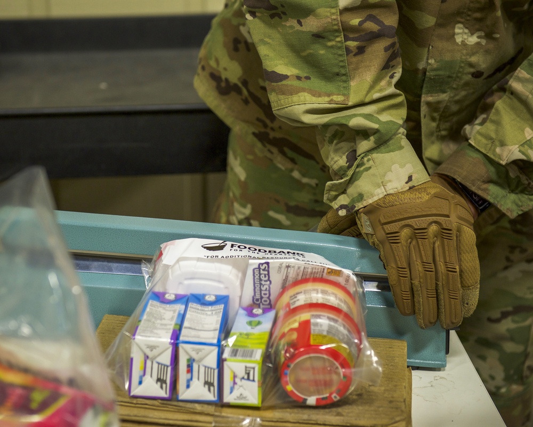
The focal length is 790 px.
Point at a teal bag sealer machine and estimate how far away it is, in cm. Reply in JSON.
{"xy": [144, 238], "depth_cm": 94.8}
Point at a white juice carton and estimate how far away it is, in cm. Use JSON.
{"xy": [201, 348], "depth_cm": 78.2}
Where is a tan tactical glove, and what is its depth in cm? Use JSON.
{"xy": [422, 249], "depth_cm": 94.5}
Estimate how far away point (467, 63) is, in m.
1.156
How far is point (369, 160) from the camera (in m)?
1.009
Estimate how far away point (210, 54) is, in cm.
140.4
